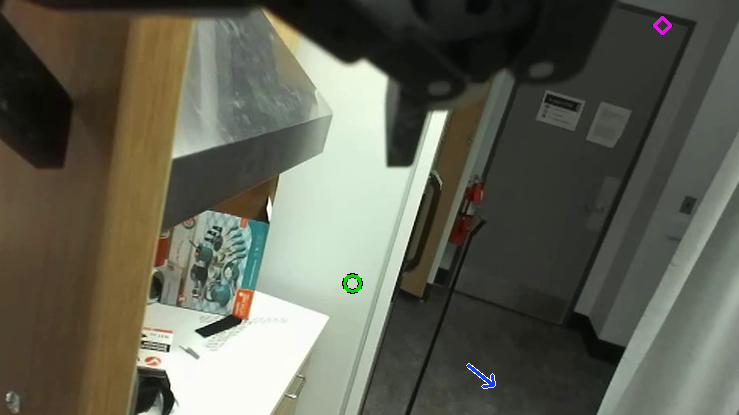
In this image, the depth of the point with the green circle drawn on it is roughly 186 centimeters.
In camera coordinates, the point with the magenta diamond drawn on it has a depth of 422 centimeters.
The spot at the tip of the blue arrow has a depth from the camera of 351 centimeters.
